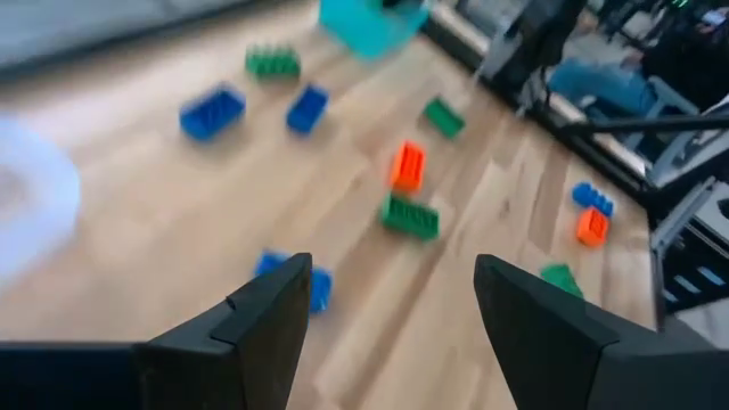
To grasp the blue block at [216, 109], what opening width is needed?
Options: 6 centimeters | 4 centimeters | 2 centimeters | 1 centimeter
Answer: 4 centimeters
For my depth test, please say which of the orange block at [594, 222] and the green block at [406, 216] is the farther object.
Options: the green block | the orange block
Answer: the orange block
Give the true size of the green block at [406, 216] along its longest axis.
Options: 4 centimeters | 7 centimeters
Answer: 7 centimeters
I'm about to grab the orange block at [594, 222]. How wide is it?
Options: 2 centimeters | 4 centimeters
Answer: 4 centimeters
